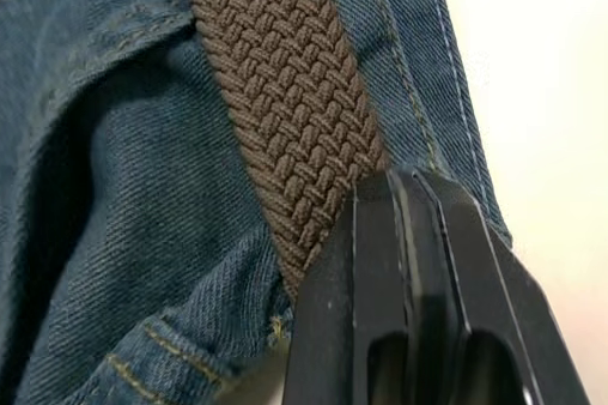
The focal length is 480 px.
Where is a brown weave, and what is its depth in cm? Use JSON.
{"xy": [274, 41], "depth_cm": 9.9}
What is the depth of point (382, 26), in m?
0.111
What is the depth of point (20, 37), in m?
0.114
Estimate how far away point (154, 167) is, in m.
0.097
